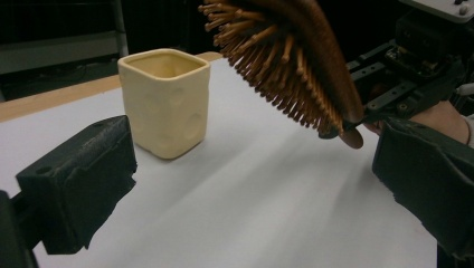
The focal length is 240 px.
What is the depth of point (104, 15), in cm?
166.3
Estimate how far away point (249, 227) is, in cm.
23.9
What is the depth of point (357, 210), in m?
0.27
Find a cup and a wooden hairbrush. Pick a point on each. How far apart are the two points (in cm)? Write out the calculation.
Cup: at (163, 133), depth ≈ 26.8 cm
Wooden hairbrush: at (275, 38), depth ≈ 13.2 cm
Difference in the image plane ≈ 11.4 cm
Depth difference = 26.8 - 13.2 = 13.6 cm
Distance = √(difference in the image plane² + depth difference²) = √(11.4² + 13.6²) = 17.7 cm
